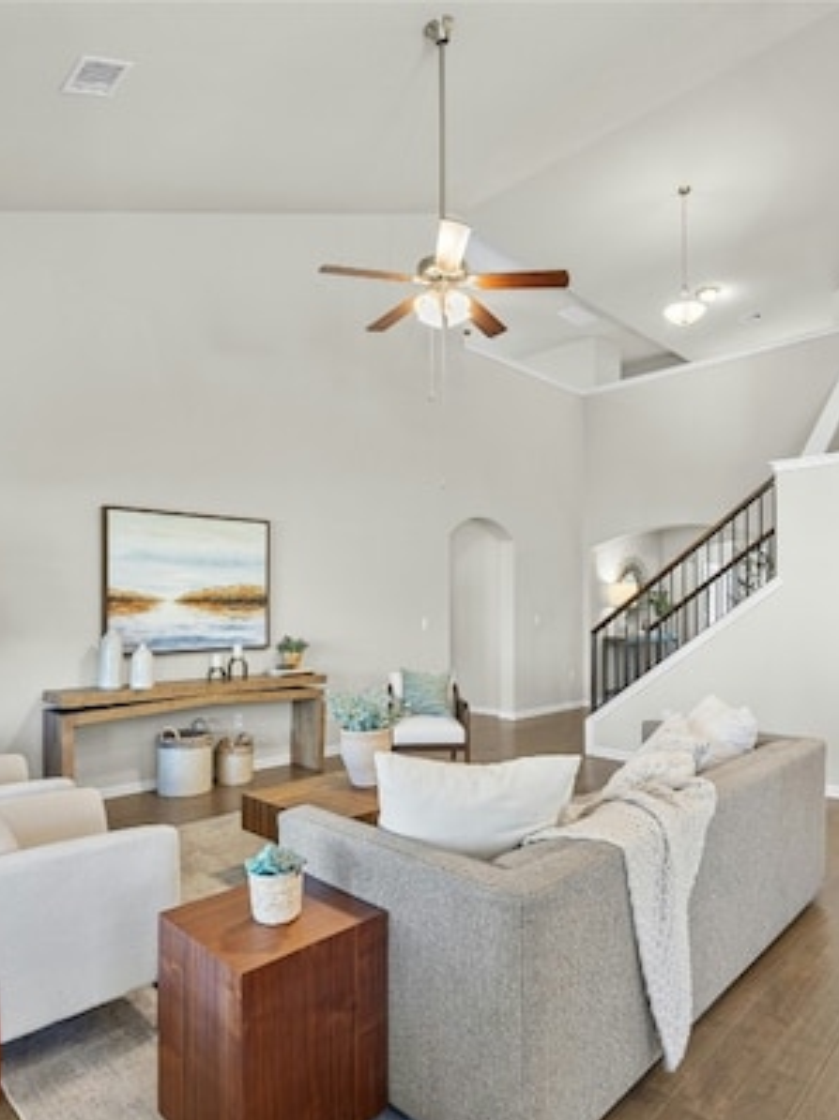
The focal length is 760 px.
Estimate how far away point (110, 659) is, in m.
4.930
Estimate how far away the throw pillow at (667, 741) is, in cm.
284.9
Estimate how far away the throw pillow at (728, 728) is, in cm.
309.6
